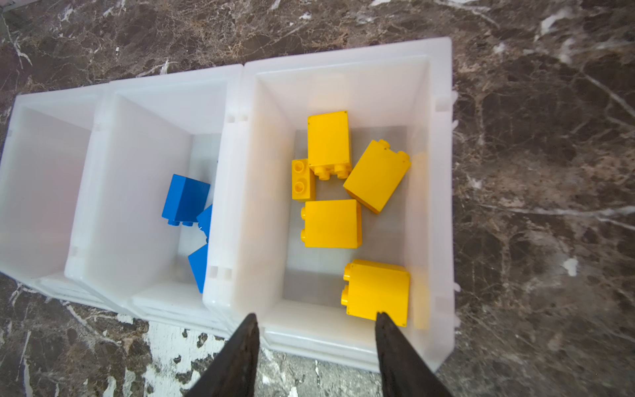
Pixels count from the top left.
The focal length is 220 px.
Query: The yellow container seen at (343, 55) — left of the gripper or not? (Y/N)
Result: N
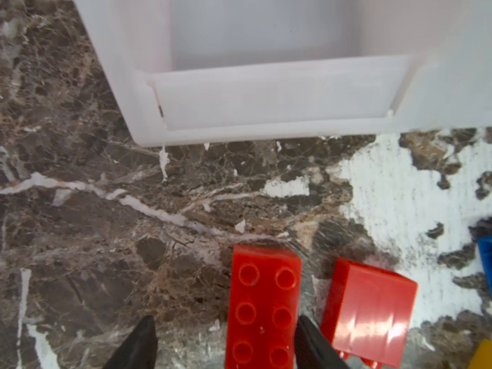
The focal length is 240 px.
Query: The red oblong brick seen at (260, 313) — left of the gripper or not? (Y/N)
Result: N
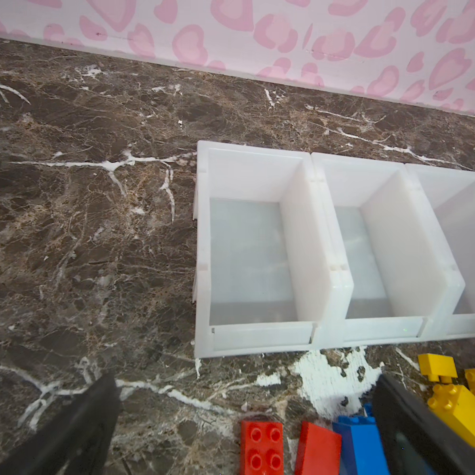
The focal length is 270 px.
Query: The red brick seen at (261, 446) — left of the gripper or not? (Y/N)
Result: N
